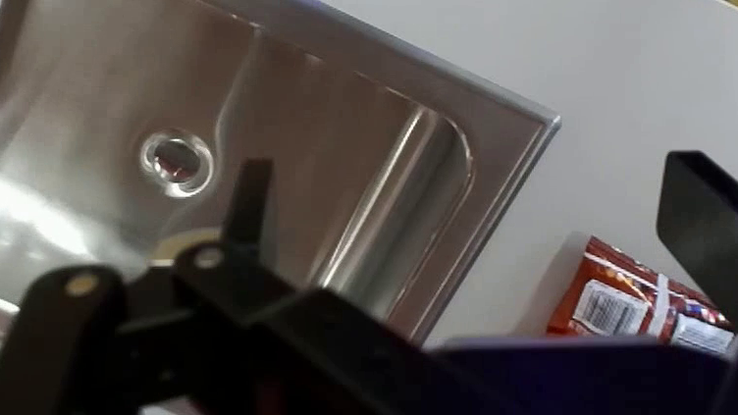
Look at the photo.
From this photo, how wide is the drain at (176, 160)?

66 mm

